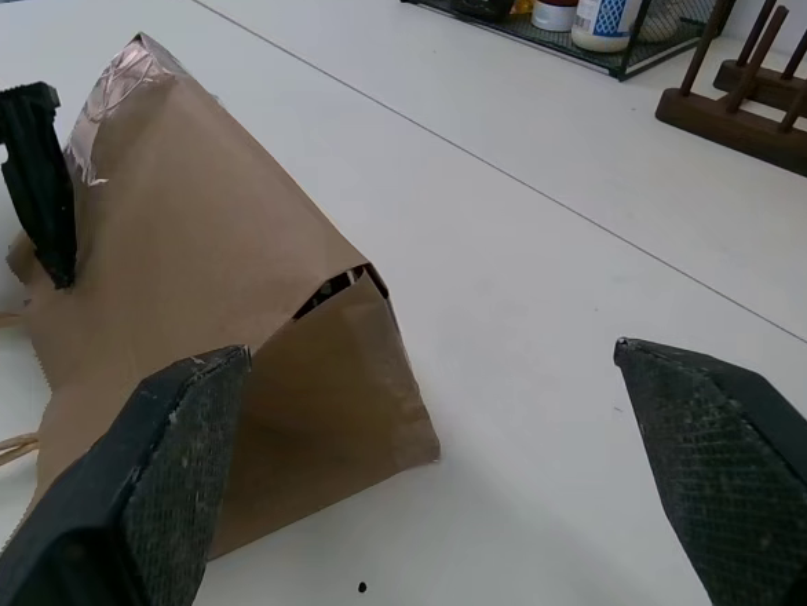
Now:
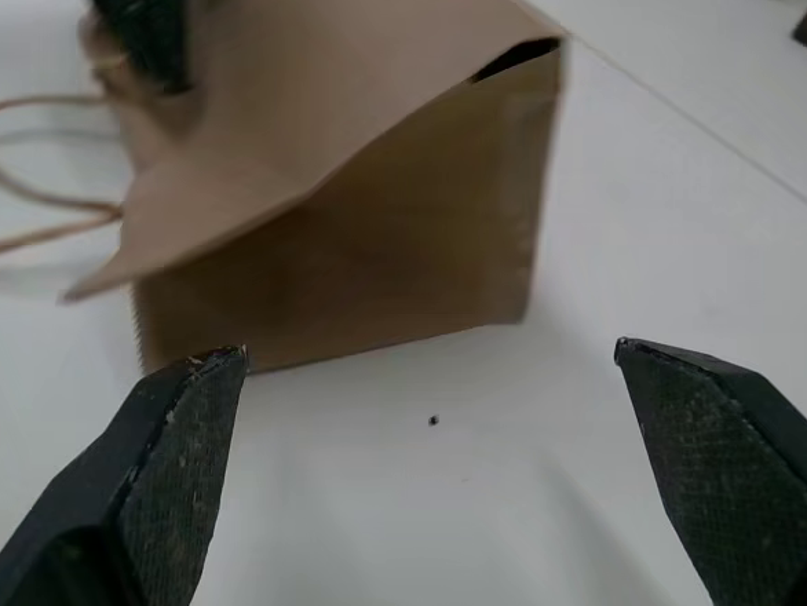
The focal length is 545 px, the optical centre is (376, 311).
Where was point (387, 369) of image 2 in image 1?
[316, 540]
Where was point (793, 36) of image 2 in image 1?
[657, 116]
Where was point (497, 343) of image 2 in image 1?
[420, 489]
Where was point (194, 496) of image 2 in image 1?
on the gripper
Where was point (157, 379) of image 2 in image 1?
on the gripper
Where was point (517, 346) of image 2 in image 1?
[438, 489]
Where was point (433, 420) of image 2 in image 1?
[362, 587]
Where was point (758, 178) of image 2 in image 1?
[645, 261]
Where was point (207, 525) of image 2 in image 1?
on the gripper
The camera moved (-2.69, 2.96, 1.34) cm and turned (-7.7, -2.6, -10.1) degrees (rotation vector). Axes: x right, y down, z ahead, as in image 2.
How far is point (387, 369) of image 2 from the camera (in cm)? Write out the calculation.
Same point in image 1: (316, 540)
Lens distortion: small
Without the rotation = (316, 540) rotated by (7.7, 2.6, 10.1) degrees = (312, 446)
Disparity in y = 446 − 369 = 77 px
Pixels from centre = 446 − 311 = 135 px
Depth = (focal length × move down − pixels from centre × move ahead) ÷ disparity = (545 × 2.96 − 135 × 1.34) ÷ 77 = (1613.2 − 180.9) ÷ 77 = 1432.3 ÷ 77 = 18.6 cm
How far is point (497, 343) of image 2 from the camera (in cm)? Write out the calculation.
Same point in image 1: (420, 489)
Lens distortion: small
Without the rotation = (420, 489) rotated by (7.7, 2.6, 10.1) degrees = (418, 419)
Disparity in x = 418 − 497 = -79 px
Pixels from centre = 418 − 376 = 42 px
Depth = (focal length × move right − pixels from centre × move ahead) ÷ disparity = (545 × (-2.69) − 42 × 1.34) ÷ (-79) = (-1466.05 − 56.28) ÷ (-79) = -1522.33 ÷ (-79) = 19.3 cm
